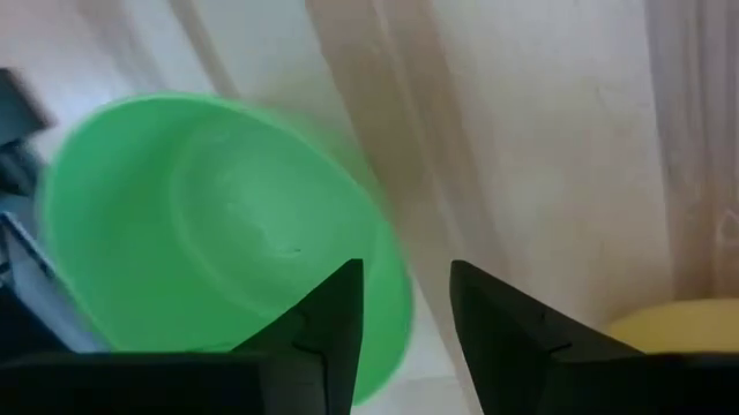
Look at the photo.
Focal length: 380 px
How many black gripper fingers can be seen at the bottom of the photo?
There are two black gripper fingers.
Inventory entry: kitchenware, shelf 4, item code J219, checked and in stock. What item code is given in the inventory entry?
The item code is J219.
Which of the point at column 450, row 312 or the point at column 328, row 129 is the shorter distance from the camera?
point at column 328, row 129
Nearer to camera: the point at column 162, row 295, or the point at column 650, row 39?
point at column 650, row 39
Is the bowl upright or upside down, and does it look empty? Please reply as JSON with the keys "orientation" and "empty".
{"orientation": "upright", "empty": true}
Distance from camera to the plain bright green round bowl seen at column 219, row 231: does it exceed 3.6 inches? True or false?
true
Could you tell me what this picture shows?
A close view from above a wooden surface shows a green bowl beside the two black fingers of a gripper, with part of a yellow object at the right edge and something dark at the left.
